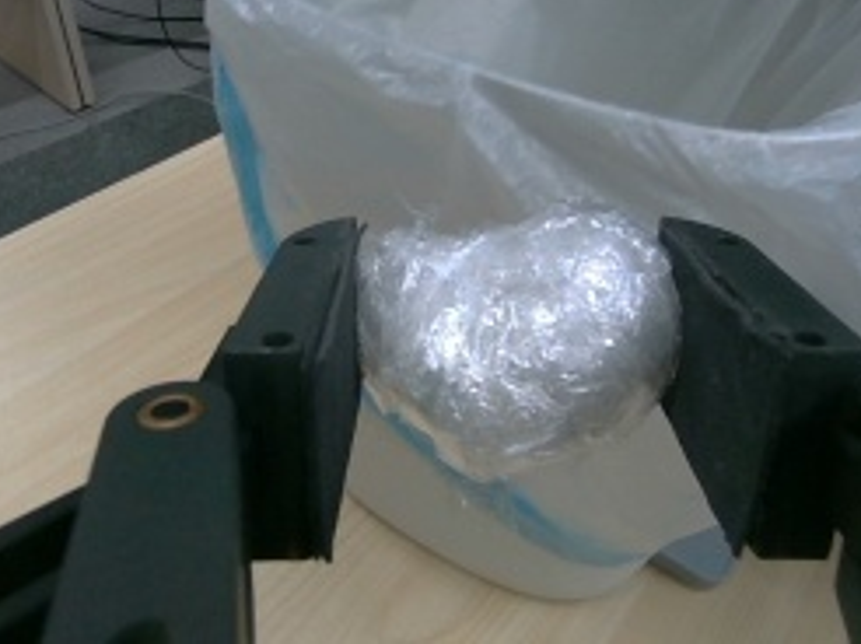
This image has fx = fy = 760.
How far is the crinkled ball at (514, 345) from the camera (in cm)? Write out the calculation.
True size ≈ 3.7 cm
Edges: (366, 362), (676, 328)
Apparent size = √((676 − 366)² + (362 − 328)²) = 312 px
Depth = focal length × true size / apparent size = 760 × 3.7 / 312 = 9.0 cm
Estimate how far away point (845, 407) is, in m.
0.072
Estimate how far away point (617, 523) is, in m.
0.252
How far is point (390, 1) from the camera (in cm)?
29.6
